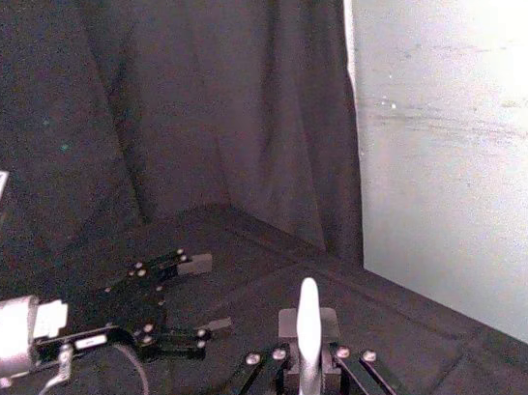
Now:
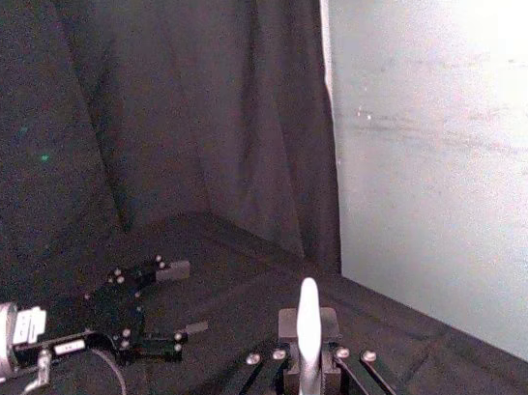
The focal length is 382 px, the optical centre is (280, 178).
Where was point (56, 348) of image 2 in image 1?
[77, 342]
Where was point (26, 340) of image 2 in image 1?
[47, 334]
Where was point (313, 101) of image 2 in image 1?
[335, 91]
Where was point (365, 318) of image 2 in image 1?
[393, 315]
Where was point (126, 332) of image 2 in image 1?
[148, 327]
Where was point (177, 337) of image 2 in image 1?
[200, 333]
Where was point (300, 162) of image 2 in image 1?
[321, 154]
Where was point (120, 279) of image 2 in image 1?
[141, 272]
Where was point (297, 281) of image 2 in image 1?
[318, 276]
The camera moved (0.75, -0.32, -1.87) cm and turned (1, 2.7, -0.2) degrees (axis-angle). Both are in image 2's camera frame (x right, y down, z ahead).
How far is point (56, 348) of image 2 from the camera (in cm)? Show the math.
In image 1: (77, 342)
Lens distortion: small
Without the rotation = (77, 342) rotated by (-1, -2.7, 0.2) degrees = (51, 354)
Shift in y = 354 - 348 = 6 px, too small to triangulate
Depth ~ 31.2 cm
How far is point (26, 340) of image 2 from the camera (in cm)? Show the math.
In image 1: (47, 334)
Lens distortion: small
Without the rotation = (47, 334) rotated by (-1, -2.7, 0.2) degrees = (19, 346)
Shift in x = 19 - 26 = -7 px, too small to triangulate
Depth ~ 30.4 cm
